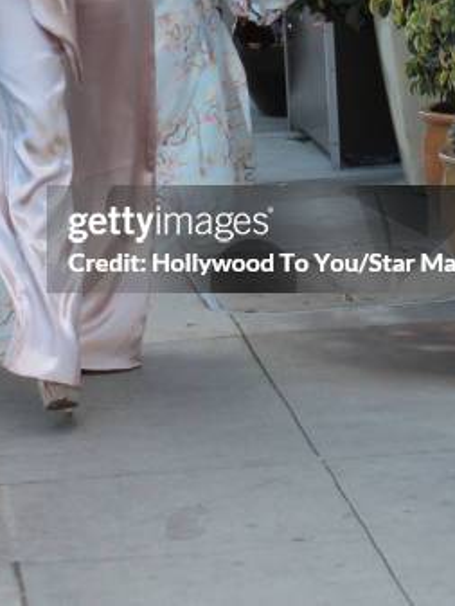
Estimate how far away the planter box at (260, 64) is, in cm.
958.6
